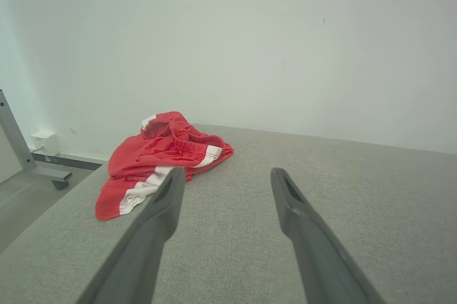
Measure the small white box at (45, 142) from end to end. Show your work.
Actual span: about 10.1 cm
Edge pixels: (42, 131), (49, 155)
Span in the image = sqrt((49 - 42)^2 + (155 - 131)^2) = 25 px
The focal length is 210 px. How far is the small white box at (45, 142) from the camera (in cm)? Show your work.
Distance = focal length * actual span / span in the image = 210 * 10.1 / 25 = 84.8 cm
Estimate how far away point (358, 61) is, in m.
0.543
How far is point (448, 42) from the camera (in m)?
0.481
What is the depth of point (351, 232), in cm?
24.1
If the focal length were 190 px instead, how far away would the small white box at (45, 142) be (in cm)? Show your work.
Distance = focal length * actual span / span in the image = 190 * 10.1 / 25 = 76.8 cm
